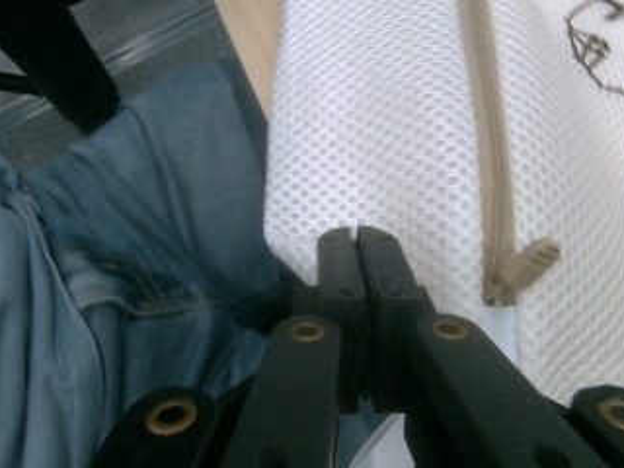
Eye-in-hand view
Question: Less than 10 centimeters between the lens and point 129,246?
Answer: no

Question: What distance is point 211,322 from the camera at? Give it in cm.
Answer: approx. 25.8 centimeters

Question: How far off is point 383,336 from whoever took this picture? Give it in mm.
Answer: approx. 74 millimeters

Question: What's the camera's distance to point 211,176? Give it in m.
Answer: approx. 0.288 meters

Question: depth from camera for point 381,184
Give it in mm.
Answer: approx. 126 millimeters

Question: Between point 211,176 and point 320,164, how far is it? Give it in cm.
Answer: approx. 17.1 centimeters

